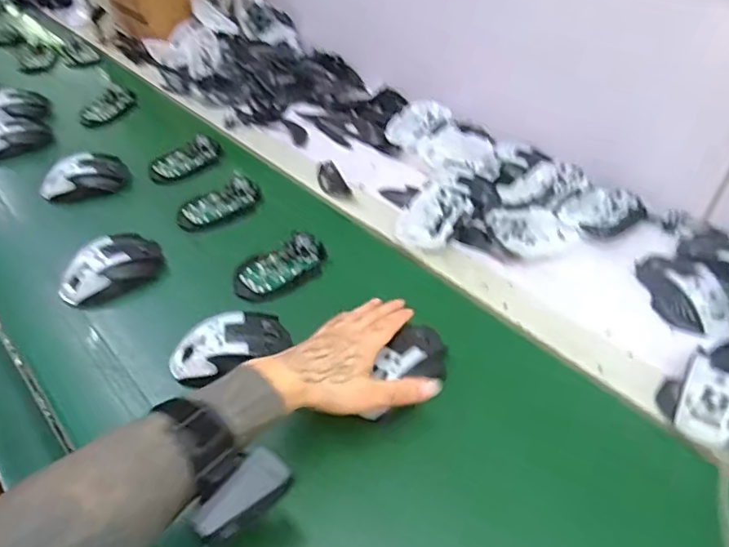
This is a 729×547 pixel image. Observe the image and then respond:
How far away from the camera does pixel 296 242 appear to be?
0.65 metres

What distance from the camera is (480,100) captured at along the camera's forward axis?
1.02 metres

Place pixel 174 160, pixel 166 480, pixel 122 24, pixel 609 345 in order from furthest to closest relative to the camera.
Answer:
1. pixel 122 24
2. pixel 174 160
3. pixel 609 345
4. pixel 166 480

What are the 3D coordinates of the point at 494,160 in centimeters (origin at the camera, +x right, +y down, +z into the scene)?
(18.1, -15.8, 77.3)

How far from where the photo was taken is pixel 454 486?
1.381 feet

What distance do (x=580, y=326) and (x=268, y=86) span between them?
2.223 feet

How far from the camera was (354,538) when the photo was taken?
407 millimetres

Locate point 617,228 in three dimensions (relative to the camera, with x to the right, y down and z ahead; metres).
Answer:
(0.306, -0.054, 0.670)

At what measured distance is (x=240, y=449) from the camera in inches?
15.10

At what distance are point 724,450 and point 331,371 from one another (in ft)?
1.09

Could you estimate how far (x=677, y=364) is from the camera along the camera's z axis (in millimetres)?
531

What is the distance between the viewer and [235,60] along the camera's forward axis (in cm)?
103.2

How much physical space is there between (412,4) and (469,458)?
90.7 cm

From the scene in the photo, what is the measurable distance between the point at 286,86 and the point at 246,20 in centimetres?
18.4

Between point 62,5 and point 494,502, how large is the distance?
1481 mm

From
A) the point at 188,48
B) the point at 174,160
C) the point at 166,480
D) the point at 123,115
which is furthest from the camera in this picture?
the point at 188,48

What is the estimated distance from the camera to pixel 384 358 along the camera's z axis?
0.50 metres

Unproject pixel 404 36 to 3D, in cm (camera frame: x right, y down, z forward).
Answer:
(7.7, -46.2, 107.7)

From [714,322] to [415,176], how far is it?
0.41 m

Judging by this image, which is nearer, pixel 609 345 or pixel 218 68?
pixel 609 345

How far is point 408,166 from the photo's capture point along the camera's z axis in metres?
0.81

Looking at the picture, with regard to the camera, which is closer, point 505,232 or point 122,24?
point 505,232
